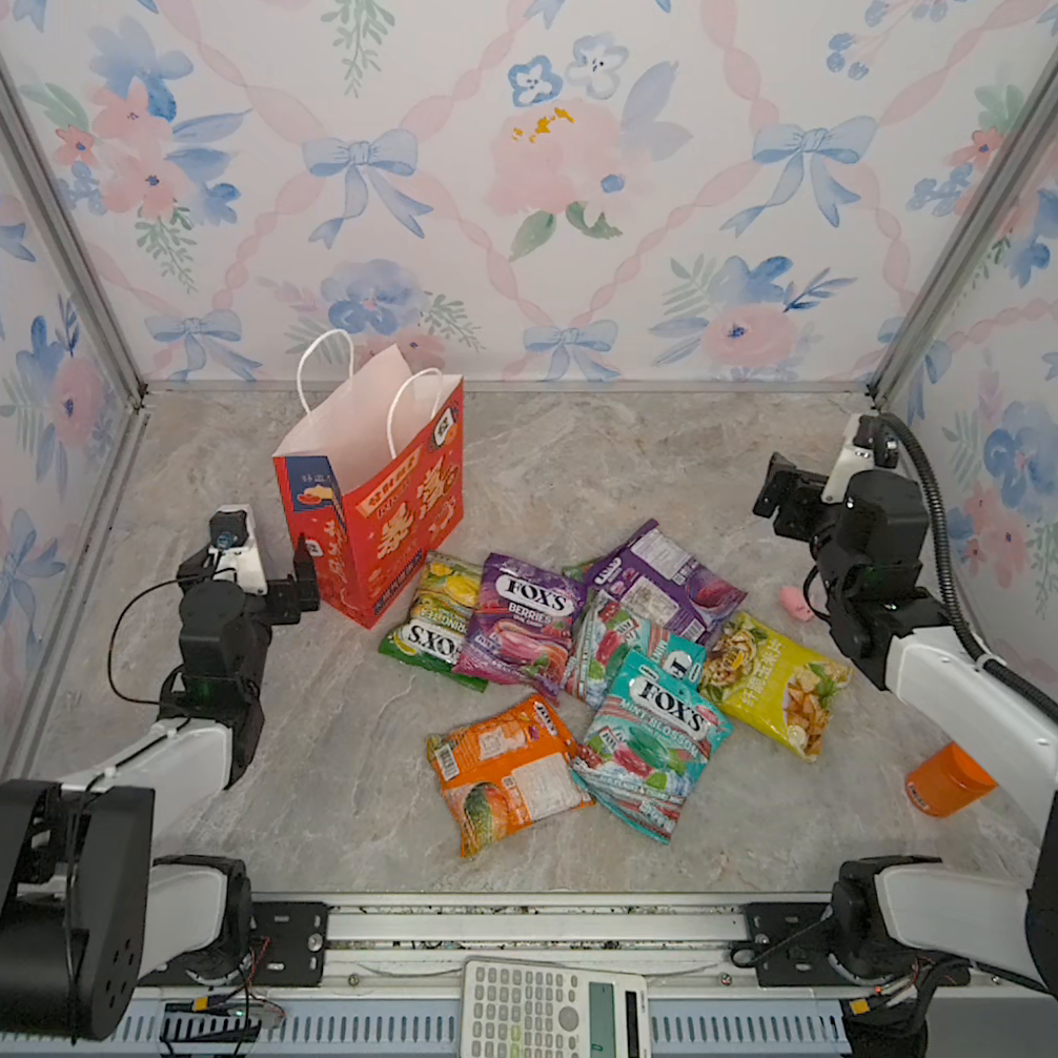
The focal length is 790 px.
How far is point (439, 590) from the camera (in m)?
0.966
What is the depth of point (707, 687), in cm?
91.0
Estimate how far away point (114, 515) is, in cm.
110.1
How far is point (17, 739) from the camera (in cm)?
92.9
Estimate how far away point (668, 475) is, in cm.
112.5
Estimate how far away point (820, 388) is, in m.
1.252
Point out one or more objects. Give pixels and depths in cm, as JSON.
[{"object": "orange snack packet", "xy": [502, 771], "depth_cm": 83.3}]
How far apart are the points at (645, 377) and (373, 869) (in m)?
0.823
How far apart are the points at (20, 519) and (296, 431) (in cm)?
40.3
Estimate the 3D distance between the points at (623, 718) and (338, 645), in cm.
34.6
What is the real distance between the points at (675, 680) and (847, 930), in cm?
28.4
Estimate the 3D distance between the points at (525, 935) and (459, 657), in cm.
28.4
